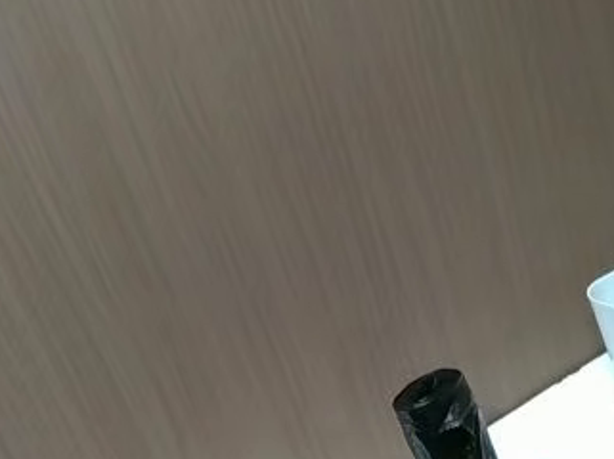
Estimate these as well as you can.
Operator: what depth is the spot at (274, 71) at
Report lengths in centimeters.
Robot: approximately 54.7 centimeters
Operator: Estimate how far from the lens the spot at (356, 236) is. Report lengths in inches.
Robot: approximately 23.0 inches
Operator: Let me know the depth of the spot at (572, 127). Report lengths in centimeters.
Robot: approximately 65.6 centimeters
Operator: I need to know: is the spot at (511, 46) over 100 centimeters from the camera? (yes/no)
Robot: no
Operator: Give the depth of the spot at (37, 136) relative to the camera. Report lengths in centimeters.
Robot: approximately 49.0 centimeters
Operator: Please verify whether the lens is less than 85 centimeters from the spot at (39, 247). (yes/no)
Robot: yes
